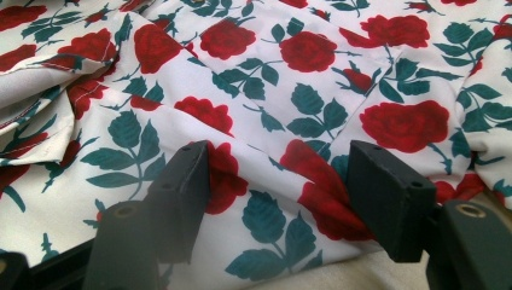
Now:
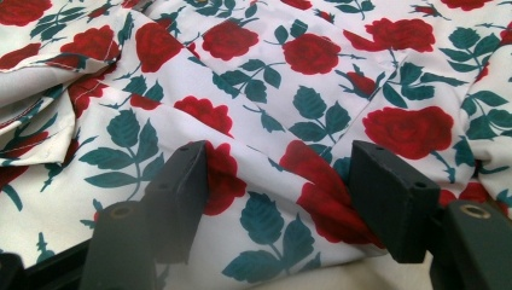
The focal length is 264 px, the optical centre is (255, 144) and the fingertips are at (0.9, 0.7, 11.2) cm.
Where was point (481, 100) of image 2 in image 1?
[475, 93]
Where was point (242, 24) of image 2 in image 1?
[239, 23]
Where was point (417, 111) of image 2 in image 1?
[413, 106]
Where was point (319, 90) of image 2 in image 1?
[316, 87]
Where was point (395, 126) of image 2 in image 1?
[392, 120]
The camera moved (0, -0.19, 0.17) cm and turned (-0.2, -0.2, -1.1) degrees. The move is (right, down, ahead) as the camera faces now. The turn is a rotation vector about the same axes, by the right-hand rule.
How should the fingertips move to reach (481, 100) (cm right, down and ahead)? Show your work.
In image 1: (475, 93)
Lens distortion: small
Without the rotation = (475, 93) rotated by (0.2, 0.2, 1.1) degrees = (478, 96)
Shift in y = 96 - 100 = -4 px, too small to triangulate
Depth: about 12.0 cm
Right of the camera = (x - centre x) * depth / focal length = (481 - 255) * 12.0 / 264 = 10.3 cm
Down from the camera = (y - centre y) * depth / focal length = (100 - 144) * 12.0 / 264 = -2.0 cm
From the fingertips = (right, down, depth) - fingertips = (10.3, -2.0, 12.0) - (0.9, 0.7, 11.2) = (9.4, -2.7, 0.8) cm
Between the fingers? no
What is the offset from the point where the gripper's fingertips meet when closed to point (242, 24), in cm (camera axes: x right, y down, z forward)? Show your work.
In image 1: (239, 23)
Lens distortion: small
Without the rotation = (239, 23) rotated by (0.2, 0.2, 1.1) degrees = (242, 22)
Shift in y = 22 - 24 = -2 px, too small to triangulate
Depth: about 16.1 cm
Right of the camera = (x - centre x) * depth / focal length = (242 - 255) * 16.1 / 264 = -0.8 cm
Down from the camera = (y - centre y) * depth / focal length = (24 - 144) * 16.1 / 264 = -7.3 cm
From the fingertips = (right, down, depth) - fingertips = (-0.8, -7.3, 16.1) - (0.9, 0.7, 11.2) = (-1.7, -8.0, 4.9) cm
Between the fingers? no
